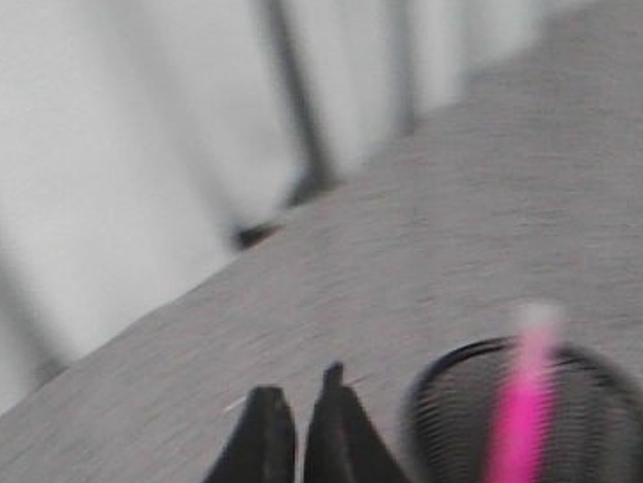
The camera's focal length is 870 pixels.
Query: Estimate depth: the spot at x=322, y=482. Use centimetres.
Result: That's 9.1 centimeters.
Query: Which one is less deep in the scene, the spot at x=565, y=180 or the spot at x=192, y=105?
Result: Pretty sure it's the spot at x=192, y=105.
Query: I'm trying to tell which is farther from the camera, the spot at x=450, y=98 or the spot at x=468, y=384.
Result: The more distant is the spot at x=450, y=98.
Query: Measure the straight-line distance from the spot at x=468, y=384 to the spot at x=192, y=105. Use centimetres.
Result: Roughly 24.9 centimeters in a straight line.
Query: How far back from the lens is the spot at x=7, y=260? Use centimetres.
Result: That's 45.1 centimeters.
Query: Estimate how far from the lens the spot at x=302, y=71 is. Use centimetres.
Result: The depth is 57.7 centimeters.
Query: Work out how far the spot at x=7, y=260 is from the spot at x=450, y=98. Use centimetres.
Result: Looks like 38.0 centimeters.
